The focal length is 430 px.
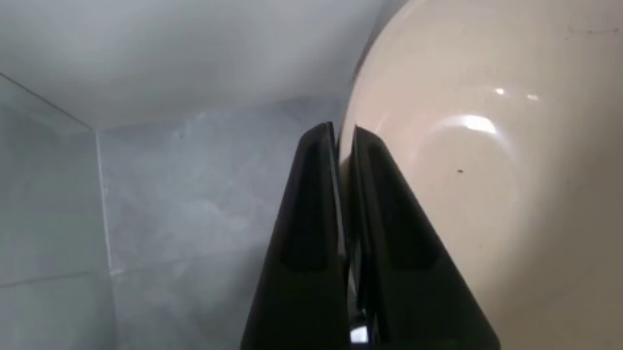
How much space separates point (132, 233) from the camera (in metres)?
0.696

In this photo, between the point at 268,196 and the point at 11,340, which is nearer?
the point at 11,340

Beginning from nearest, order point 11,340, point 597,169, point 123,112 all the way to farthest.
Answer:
point 597,169 < point 11,340 < point 123,112

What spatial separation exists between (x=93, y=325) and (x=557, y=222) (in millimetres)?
616

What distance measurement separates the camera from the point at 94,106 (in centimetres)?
54.6

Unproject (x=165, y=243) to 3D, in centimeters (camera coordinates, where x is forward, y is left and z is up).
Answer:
(70.2, 23.7, -11.1)

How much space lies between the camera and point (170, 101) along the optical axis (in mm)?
598

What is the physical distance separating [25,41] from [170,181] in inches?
14.69

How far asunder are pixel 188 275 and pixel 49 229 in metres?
0.236

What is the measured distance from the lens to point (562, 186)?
182 mm

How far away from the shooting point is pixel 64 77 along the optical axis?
0.443 metres

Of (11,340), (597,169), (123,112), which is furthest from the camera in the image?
(123,112)

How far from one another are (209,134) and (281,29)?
1.055 ft

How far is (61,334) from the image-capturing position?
20.64 inches

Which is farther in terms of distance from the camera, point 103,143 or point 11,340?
point 103,143

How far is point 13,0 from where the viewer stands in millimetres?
304

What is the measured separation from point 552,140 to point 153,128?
64.6 centimetres

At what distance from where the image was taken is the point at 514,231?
18.3cm

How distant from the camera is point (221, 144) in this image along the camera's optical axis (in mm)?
728

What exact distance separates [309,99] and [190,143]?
0.215m

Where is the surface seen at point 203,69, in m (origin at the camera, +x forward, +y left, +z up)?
(0.511, 0.129, 0.126)

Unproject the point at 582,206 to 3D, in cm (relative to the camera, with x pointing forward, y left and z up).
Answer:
(17.9, -11.3, -1.3)

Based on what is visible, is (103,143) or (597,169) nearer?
(597,169)
